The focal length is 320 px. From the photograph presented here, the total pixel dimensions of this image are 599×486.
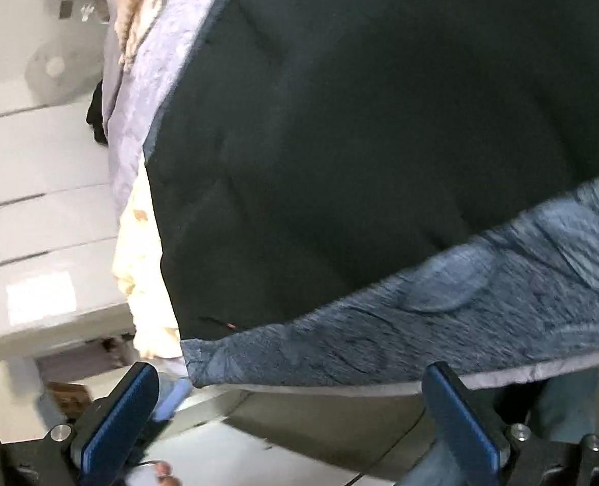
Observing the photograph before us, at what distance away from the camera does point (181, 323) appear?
1.158ft

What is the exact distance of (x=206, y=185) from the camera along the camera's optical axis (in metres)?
0.268

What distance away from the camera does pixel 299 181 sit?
181 millimetres

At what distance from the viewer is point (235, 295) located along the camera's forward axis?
0.253 meters

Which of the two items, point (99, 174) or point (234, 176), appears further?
point (99, 174)

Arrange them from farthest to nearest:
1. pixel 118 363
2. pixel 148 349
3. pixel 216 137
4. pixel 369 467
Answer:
pixel 118 363
pixel 369 467
pixel 148 349
pixel 216 137

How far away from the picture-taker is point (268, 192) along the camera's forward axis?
0.674 feet

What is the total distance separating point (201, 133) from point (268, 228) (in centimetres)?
12.3

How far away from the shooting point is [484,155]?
0.101 m

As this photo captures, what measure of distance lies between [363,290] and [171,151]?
26.8 cm

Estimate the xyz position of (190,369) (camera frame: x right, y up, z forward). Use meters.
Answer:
(-0.132, -0.151, 0.342)

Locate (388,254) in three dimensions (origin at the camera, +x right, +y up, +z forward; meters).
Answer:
(0.041, -0.005, 0.141)

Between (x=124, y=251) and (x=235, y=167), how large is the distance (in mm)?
573

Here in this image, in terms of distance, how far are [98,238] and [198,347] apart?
1619mm

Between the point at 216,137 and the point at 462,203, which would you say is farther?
the point at 216,137

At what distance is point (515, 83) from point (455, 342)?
0.111 meters

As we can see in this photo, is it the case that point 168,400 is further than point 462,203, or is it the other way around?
point 168,400

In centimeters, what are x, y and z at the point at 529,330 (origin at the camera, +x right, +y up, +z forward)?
(9.0, -3.1, 9.5)

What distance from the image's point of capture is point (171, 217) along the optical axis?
347 millimetres

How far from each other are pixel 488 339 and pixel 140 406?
0.137m

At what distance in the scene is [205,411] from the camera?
1932mm

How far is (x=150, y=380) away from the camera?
95 mm

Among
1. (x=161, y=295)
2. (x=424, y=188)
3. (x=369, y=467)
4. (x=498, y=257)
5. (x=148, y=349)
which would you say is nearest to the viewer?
(x=498, y=257)
